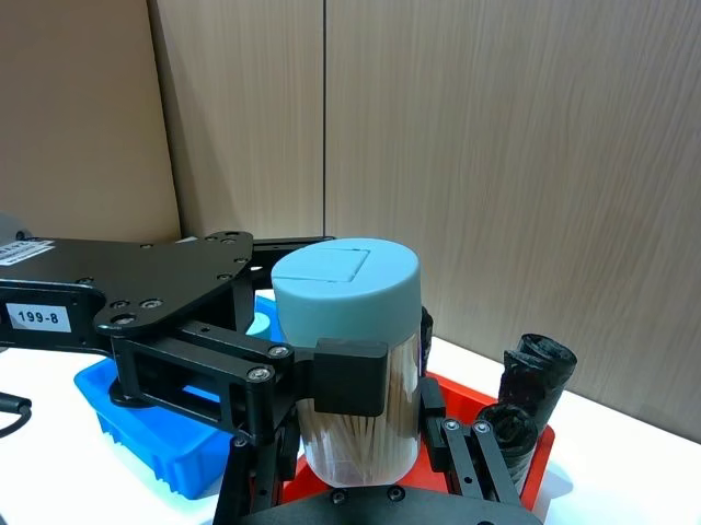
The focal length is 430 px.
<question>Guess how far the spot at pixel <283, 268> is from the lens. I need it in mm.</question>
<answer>129 millimeters</answer>
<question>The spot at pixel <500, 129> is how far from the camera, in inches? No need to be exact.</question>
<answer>20 inches</answer>
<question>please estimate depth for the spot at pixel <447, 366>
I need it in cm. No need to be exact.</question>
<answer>59 centimeters</answer>
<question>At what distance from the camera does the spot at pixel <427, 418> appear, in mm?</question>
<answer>144 millimeters</answer>
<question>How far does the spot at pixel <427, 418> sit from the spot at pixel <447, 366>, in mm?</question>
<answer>471 millimeters</answer>
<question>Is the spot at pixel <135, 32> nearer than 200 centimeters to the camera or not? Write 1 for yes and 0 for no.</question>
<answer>1</answer>
